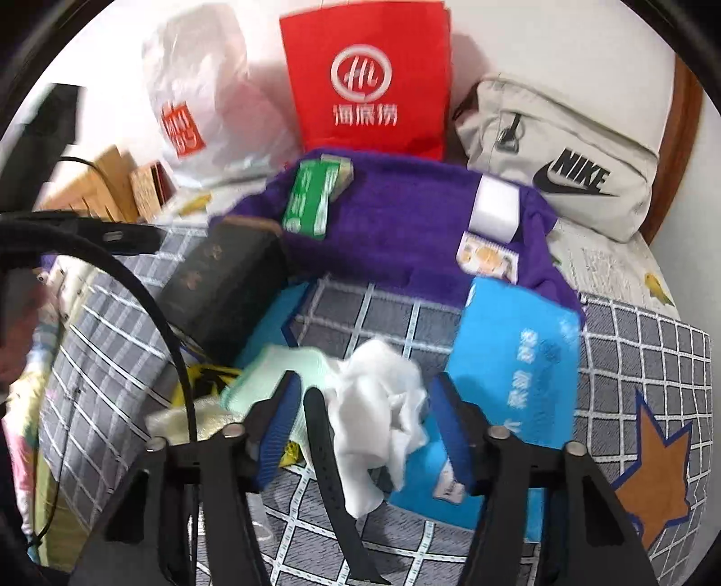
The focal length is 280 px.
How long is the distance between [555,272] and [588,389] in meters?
0.11

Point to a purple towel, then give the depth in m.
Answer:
(397,225), 0.294 m

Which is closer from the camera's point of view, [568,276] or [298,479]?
[298,479]

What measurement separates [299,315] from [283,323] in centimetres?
1.6

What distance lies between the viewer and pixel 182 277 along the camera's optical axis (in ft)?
0.62

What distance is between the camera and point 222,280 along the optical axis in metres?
0.18

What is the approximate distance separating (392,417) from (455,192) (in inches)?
12.00

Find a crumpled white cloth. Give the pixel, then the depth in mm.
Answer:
(383, 400), 127 mm

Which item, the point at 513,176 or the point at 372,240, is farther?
the point at 513,176

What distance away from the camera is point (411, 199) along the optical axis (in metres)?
0.33

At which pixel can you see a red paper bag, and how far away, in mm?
[365,76], 276 mm

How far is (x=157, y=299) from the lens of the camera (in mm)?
178

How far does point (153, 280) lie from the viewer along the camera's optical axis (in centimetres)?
27.4

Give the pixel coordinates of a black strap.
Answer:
(325, 455)

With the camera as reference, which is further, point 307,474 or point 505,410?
point 307,474

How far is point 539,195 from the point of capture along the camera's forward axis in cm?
28.8

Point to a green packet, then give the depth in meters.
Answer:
[311,203], 0.302 meters

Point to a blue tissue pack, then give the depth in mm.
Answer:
[509,374], 132 mm

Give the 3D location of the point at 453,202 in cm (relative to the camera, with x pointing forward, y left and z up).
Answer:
(31.7, -10.9, 13.0)

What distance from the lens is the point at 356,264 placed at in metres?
0.23

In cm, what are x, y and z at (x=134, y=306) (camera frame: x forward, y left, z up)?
(25.5, 28.9, 0.0)

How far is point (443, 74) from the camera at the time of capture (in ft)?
0.82

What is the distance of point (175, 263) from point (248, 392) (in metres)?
0.23
